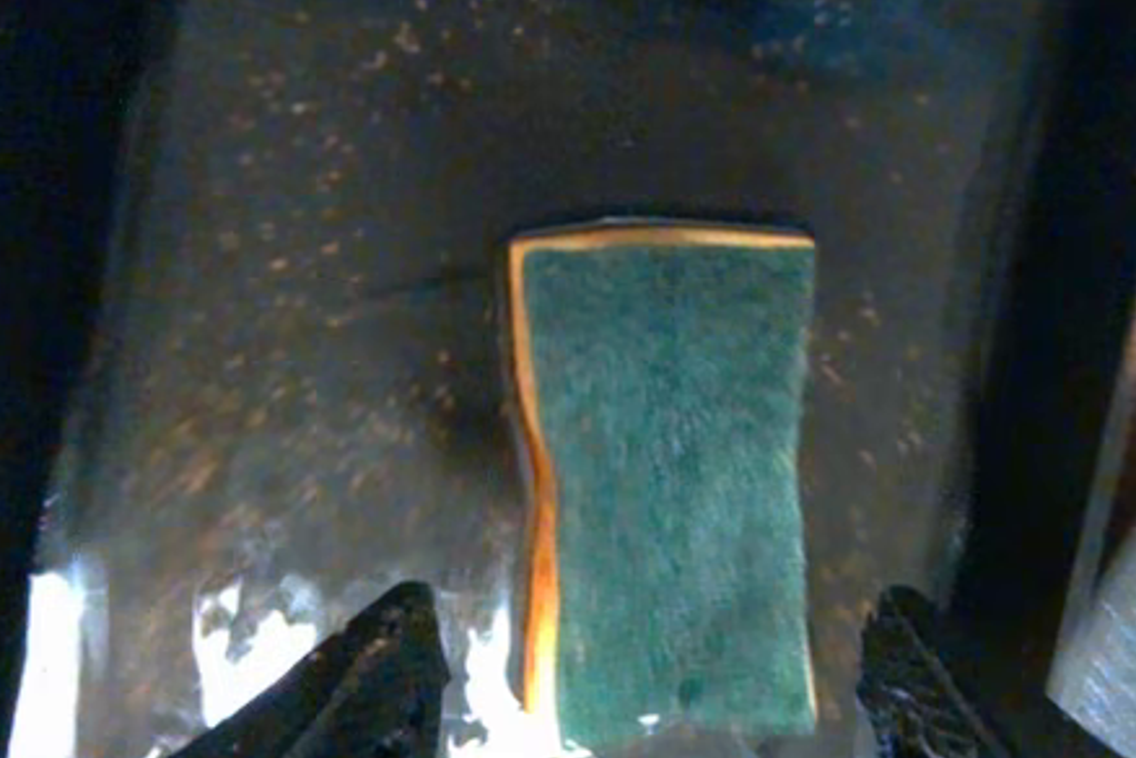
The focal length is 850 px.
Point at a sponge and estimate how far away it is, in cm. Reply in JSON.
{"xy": [670, 473], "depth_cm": 14.3}
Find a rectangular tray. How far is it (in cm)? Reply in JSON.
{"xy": [208, 253], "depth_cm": 15.8}
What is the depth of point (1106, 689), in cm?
18.6
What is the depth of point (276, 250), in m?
0.160
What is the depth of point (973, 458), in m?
0.178
